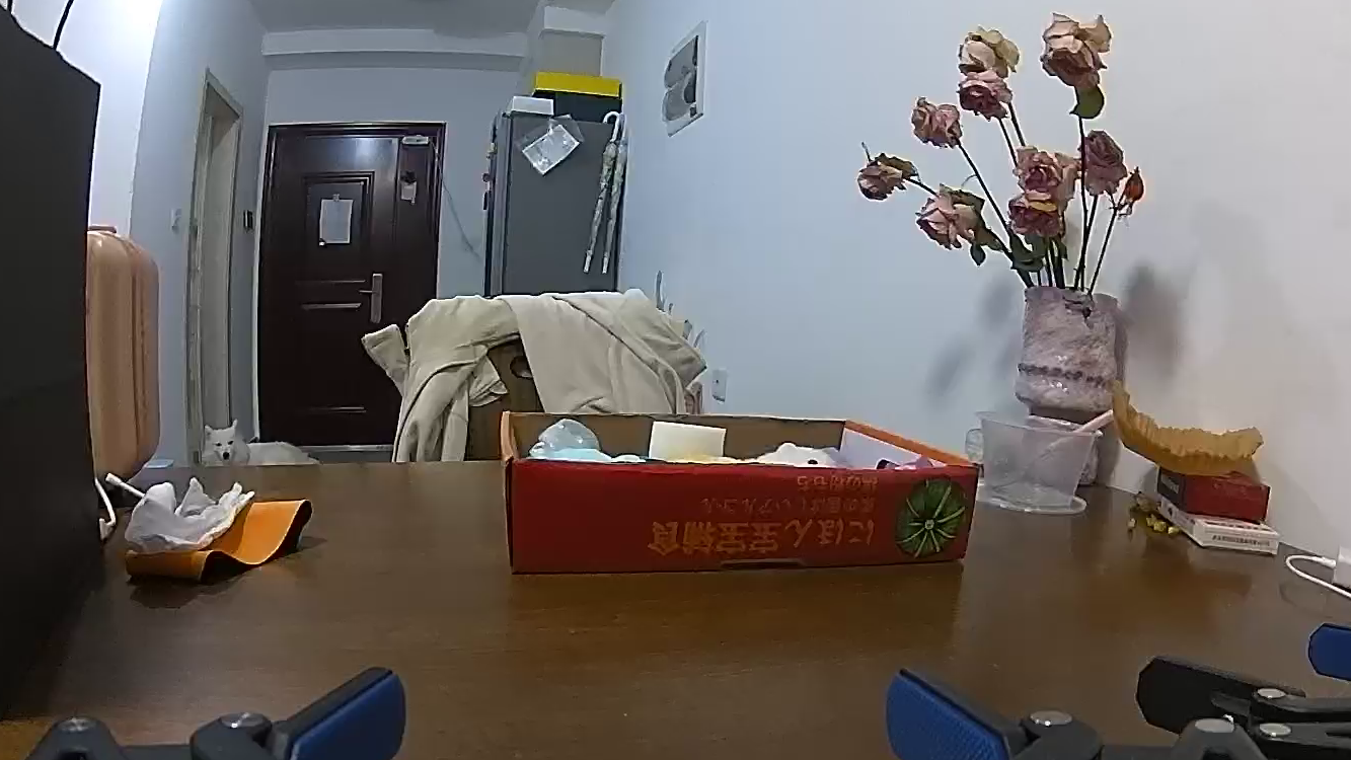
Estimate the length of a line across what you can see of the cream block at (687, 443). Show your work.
Real span ≈ 6.0 cm
Endpoints: (649, 439), (724, 448)
Span in the image = √((724 − 649)² + (448 − 439)²) = 76 px
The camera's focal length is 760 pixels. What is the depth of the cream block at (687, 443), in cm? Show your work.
Depth = focal length × real span ÷ span in the image = 760 × 6.0 ÷ 76 = 60.0 cm
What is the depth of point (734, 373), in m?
2.06
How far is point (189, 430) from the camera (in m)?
3.19
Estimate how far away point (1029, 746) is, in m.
0.09
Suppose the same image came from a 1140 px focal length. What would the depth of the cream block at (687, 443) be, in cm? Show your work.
Depth = focal length × real span ÷ span in the image = 1140 × 6.0 ÷ 76 = 90.0 cm
